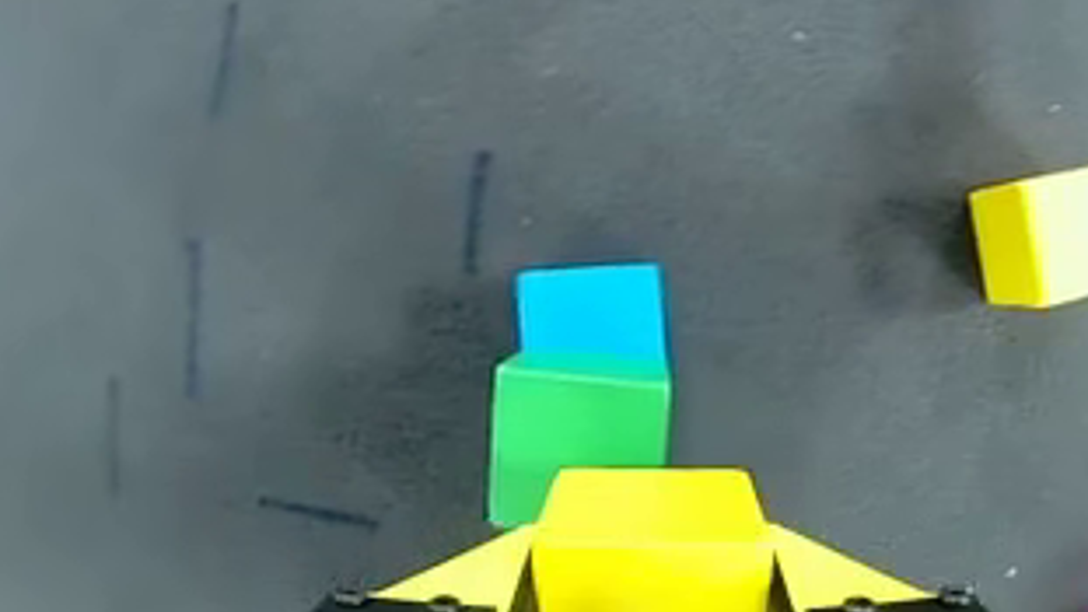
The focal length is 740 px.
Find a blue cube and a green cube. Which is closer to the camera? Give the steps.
Blue cube: at (571, 309), depth ≈ 15.6 cm
Green cube: at (564, 414), depth ≈ 12.7 cm
Comparison: 12.7 < 15.6
Answer: green cube
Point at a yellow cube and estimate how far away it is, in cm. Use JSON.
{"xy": [1047, 232], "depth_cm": 15.4}
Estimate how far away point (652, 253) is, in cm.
18.4
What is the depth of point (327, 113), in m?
0.185
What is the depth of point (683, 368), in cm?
18.4
